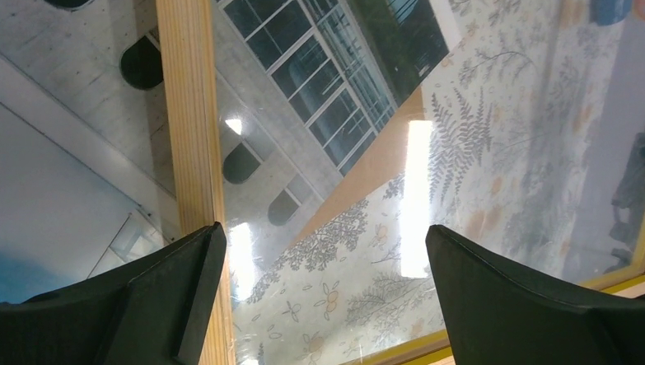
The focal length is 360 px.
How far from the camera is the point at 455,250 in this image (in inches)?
4.54

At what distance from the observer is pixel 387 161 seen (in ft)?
0.803

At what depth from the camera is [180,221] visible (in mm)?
152

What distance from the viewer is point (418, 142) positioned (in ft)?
0.877

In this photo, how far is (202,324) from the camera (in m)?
0.123

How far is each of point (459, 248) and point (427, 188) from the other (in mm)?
188

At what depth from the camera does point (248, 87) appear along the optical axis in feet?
0.556

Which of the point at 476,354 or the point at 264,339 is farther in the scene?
the point at 264,339

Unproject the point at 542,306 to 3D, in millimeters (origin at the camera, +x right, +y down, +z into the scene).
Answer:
(43, 24, 67)

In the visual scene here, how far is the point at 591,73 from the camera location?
19.28 inches

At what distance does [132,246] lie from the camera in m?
0.154

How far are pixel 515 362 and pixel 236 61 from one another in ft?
0.502

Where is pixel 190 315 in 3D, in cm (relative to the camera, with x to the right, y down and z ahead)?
(-4.2, 4.2, 11.3)

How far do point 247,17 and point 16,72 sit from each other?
8.9 cm

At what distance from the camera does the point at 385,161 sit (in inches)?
9.62

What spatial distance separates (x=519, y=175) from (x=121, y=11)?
41.9cm

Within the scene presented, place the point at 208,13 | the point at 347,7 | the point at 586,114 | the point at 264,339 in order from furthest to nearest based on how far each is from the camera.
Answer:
the point at 586,114, the point at 264,339, the point at 347,7, the point at 208,13

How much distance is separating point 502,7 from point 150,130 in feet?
0.996

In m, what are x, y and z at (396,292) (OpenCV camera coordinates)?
(0.064, 0.094, 0.302)

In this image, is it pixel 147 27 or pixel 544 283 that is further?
pixel 147 27

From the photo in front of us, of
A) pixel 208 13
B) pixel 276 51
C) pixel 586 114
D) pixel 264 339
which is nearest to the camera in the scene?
pixel 208 13

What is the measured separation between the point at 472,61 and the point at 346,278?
0.674 ft

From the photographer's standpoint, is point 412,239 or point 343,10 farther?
point 412,239
